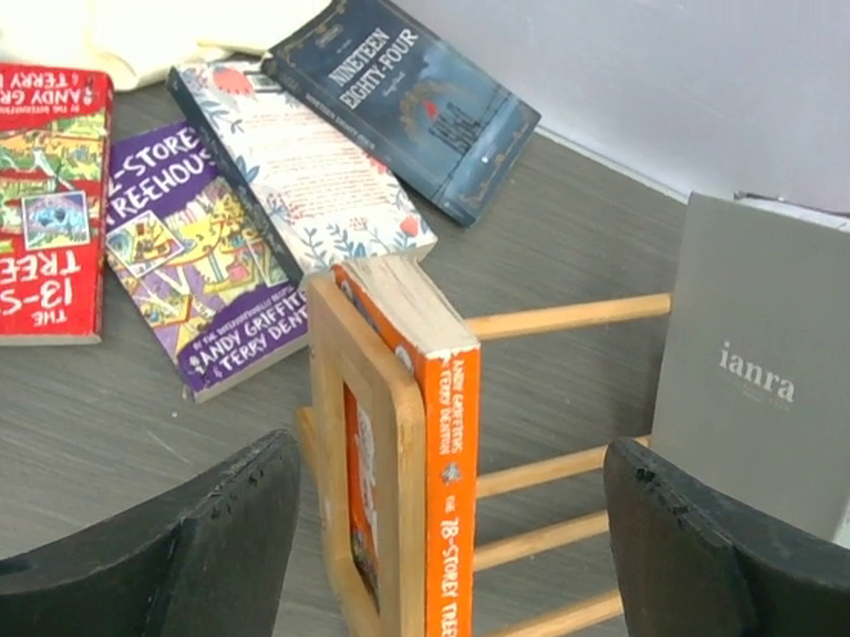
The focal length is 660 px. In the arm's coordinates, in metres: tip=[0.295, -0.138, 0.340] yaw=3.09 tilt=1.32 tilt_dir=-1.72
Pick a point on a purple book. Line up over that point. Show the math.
Purple book: pixel (215, 294)
Going straight down, the gripper lands at: (276, 595)
Error right in the image ~ -0.068 m
Error up in the image ~ 0.194 m
Image right, in the arm's axes = (cos(yaw), sin(yaw)) = (cos(3.09), sin(3.09)) = (-0.999, 0.052)
Image up, in the arm's axes = (-sin(yaw), cos(yaw)) = (-0.052, -0.999)
Move = error right * image right + error up * image up = -0.068 * (-0.999, 0.052) + 0.194 * (-0.052, -0.999) = (0.058, -0.197) m
New position = tip + move = (0.295, -0.138) + (0.058, -0.197) = (0.353, -0.335) m
Length of the move = sqrt(0.058**2 + (-0.197)**2) = 0.205 m
Lined up to begin with (within 0.02 m)? 0.205 >= 0.02, so no
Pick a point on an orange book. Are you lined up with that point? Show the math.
Orange book: pixel (386, 284)
Going straight down, the gripper lands at: (276, 595)
Error right in the image ~ 0.013 m
Error up in the image ~ 0.121 m
Image right, in the arm's axes = (cos(yaw), sin(yaw)) = (cos(3.09), sin(3.09)) = (-0.999, 0.052)
Image up, in the arm's axes = (-sin(yaw), cos(yaw)) = (-0.052, -0.999)
Move = error right * image right + error up * image up = 0.013 * (-0.999, 0.052) + 0.121 * (-0.052, -0.999) = (-0.019, -0.120) m
New position = tip + move = (0.295, -0.138) + (-0.019, -0.120) = (0.276, -0.258) m
Length of the move = sqrt((-0.019)**2 + (-0.120)**2) = 0.121 m
Lined up (within 0.02 m)? 0.121 >= 0.02, so no
